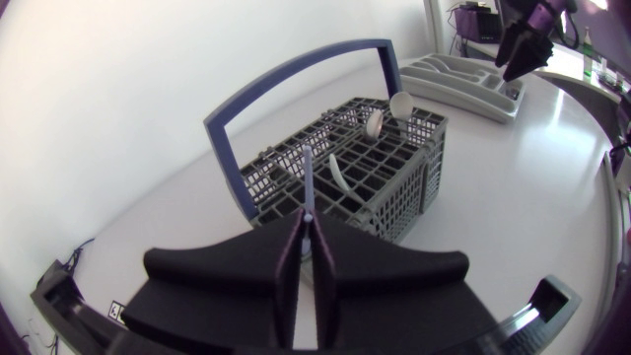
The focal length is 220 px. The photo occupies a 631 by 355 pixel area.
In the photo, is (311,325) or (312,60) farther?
(311,325)

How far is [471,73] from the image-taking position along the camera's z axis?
1.741ft

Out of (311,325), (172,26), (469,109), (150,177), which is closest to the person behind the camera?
(311,325)

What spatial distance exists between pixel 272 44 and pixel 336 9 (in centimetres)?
31.0

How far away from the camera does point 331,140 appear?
0.253m

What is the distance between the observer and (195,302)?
3.5 cm

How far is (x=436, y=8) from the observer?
654mm

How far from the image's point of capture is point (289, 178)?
202 millimetres

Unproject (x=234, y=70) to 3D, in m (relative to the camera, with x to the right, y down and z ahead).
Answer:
(-0.208, -0.261, 0.585)

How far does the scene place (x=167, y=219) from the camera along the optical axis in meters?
0.407

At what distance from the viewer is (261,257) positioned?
0.162ft

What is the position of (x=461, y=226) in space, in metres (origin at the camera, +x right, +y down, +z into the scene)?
(0.195, 0.082, 0.222)

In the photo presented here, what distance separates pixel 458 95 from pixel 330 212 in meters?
0.432

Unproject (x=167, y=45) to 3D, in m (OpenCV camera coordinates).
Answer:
(-0.367, -0.303, 0.449)

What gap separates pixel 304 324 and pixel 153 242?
0.352 metres

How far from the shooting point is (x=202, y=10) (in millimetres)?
463

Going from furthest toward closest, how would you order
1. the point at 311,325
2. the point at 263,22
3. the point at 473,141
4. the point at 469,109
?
1. the point at 263,22
2. the point at 469,109
3. the point at 473,141
4. the point at 311,325

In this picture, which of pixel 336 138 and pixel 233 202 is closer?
pixel 336 138

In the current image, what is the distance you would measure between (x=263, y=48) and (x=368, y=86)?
13.50 inches

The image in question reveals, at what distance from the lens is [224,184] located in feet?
1.470

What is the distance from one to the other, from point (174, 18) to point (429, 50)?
1364mm

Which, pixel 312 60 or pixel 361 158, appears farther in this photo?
pixel 361 158

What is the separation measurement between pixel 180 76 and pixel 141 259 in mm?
460
